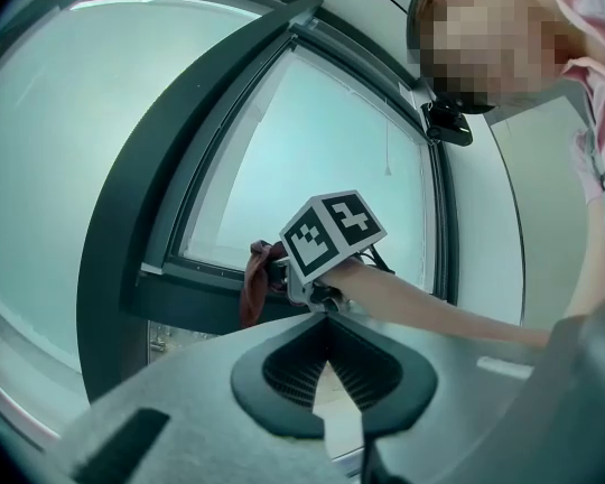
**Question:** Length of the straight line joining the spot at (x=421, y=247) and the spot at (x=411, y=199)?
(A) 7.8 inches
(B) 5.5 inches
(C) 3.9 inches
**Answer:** (A)

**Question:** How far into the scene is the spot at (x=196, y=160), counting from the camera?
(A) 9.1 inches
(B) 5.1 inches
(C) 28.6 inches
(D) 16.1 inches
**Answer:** (A)

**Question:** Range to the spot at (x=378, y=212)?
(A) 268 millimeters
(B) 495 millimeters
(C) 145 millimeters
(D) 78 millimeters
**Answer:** (B)

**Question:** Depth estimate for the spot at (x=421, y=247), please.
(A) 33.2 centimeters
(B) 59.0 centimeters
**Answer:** (B)

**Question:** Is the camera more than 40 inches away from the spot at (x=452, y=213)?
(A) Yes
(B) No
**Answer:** (B)

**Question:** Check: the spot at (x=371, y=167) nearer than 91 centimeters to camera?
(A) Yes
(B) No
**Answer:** (A)

